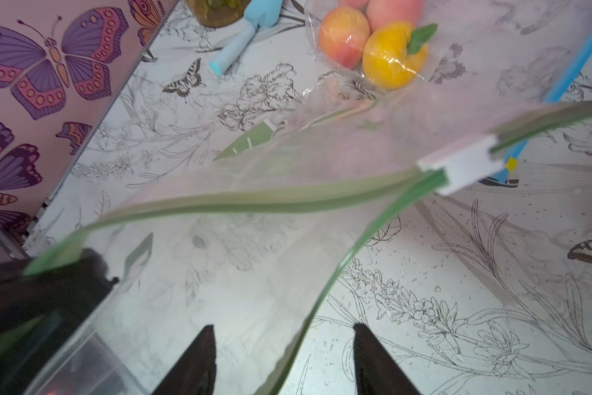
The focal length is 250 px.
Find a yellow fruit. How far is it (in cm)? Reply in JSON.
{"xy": [390, 68], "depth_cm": 29.4}
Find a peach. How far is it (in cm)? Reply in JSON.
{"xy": [344, 31], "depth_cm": 31.1}
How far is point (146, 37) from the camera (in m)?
0.580
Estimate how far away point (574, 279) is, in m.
0.243
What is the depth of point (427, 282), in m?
0.274
